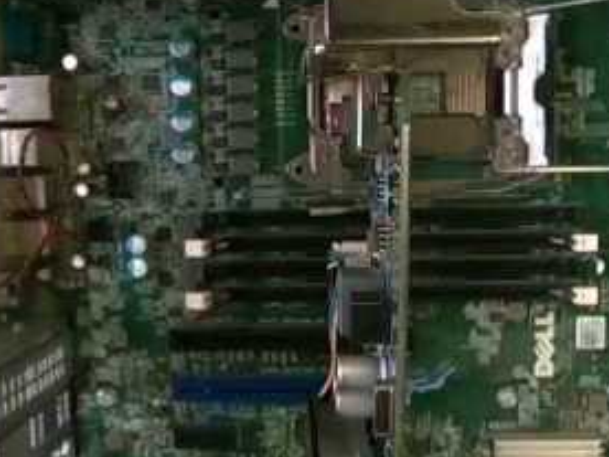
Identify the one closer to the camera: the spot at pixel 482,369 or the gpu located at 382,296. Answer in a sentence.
The gpu located at 382,296 is closer.

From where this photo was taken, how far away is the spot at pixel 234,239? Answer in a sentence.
It's roughly 0.345 m from the lens.

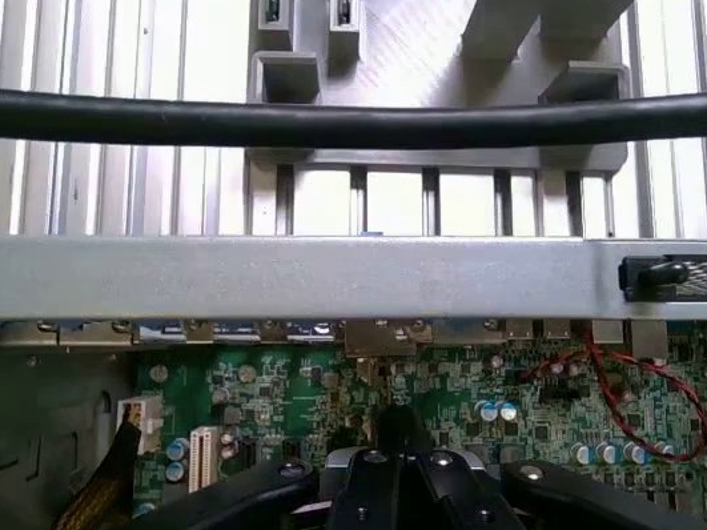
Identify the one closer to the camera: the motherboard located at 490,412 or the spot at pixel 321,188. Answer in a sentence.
The motherboard located at 490,412 is closer.

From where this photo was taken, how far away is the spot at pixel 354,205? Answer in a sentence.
It's roughly 0.284 m from the lens.

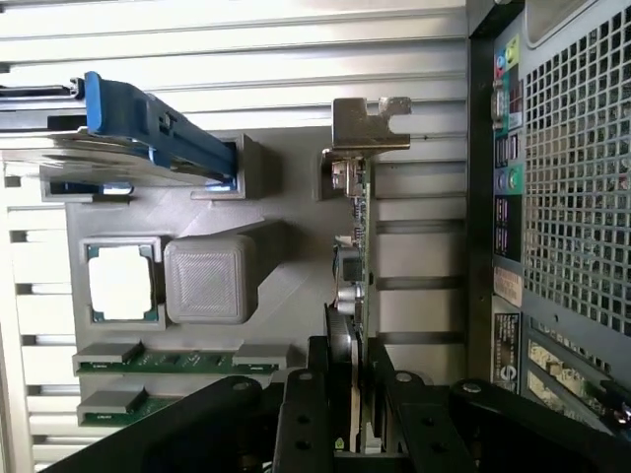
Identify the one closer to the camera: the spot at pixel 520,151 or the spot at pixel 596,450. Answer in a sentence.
The spot at pixel 596,450 is closer.

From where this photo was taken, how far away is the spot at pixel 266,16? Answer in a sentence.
It's roughly 0.260 m from the lens.

